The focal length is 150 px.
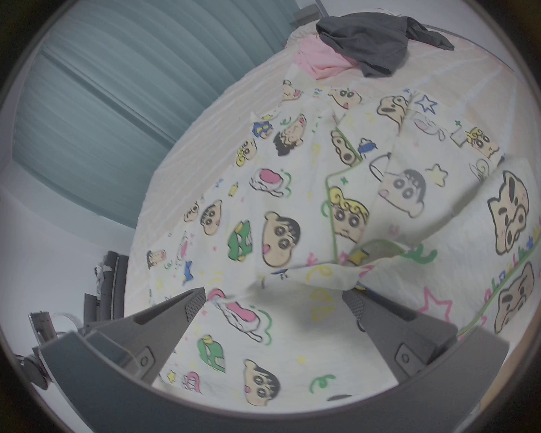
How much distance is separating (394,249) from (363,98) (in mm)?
184

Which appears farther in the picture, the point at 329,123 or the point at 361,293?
the point at 329,123

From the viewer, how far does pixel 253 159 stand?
0.695 feet

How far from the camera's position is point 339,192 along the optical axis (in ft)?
0.387

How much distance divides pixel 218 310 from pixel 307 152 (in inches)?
7.65

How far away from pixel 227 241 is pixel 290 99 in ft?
0.683

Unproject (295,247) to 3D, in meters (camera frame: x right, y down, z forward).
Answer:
(0.023, 0.028, 0.130)

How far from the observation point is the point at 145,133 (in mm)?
988

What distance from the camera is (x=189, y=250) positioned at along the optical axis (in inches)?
8.41

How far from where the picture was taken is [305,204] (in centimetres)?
13.7

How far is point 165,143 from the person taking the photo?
1142 millimetres

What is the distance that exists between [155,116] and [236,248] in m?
1.545

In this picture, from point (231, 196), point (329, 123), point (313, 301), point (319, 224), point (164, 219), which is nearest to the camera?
point (313, 301)

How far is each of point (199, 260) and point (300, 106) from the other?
25.2 centimetres

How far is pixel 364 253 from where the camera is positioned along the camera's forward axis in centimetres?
9.7

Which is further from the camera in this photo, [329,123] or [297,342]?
[329,123]

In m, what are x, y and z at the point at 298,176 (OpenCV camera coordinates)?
(0.032, -0.045, 0.157)

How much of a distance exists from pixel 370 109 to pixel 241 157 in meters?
0.190

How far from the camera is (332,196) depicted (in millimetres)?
117

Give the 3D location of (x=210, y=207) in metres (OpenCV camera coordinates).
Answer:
(-0.099, -0.015, 0.233)

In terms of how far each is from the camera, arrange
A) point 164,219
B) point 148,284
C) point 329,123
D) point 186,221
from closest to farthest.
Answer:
point 329,123, point 186,221, point 148,284, point 164,219

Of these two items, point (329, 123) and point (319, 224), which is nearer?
point (319, 224)

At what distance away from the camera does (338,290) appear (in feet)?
0.288
